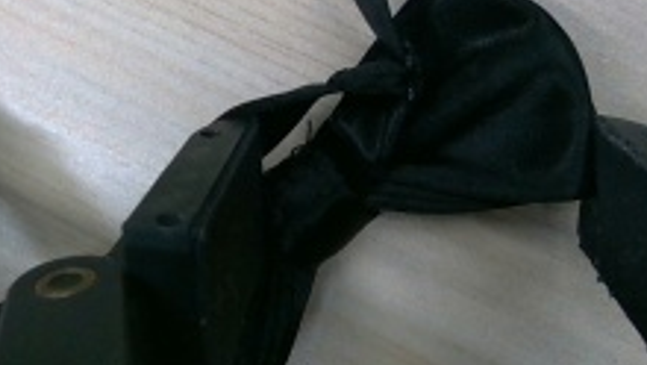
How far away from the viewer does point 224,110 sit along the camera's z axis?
12.3 cm

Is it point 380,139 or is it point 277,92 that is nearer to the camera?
point 380,139

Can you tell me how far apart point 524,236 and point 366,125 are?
1.68 inches

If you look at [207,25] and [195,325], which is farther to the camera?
[207,25]

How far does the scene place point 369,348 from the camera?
12.5 centimetres

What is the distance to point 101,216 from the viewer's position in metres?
0.130

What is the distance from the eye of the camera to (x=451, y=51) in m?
0.093

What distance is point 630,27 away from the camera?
0.361ft

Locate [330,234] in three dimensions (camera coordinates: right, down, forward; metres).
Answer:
(0.001, 0.008, 0.099)

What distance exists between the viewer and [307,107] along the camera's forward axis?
3.91 inches

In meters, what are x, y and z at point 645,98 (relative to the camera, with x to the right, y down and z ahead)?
(0.059, -0.015, 0.111)

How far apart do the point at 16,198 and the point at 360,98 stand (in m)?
0.077

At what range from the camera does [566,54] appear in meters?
0.091

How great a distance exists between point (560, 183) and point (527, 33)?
0.89 inches

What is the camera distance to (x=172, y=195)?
2.98 inches

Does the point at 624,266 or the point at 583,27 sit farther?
the point at 583,27

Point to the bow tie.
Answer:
(454,101)

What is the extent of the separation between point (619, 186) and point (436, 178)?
0.025 metres
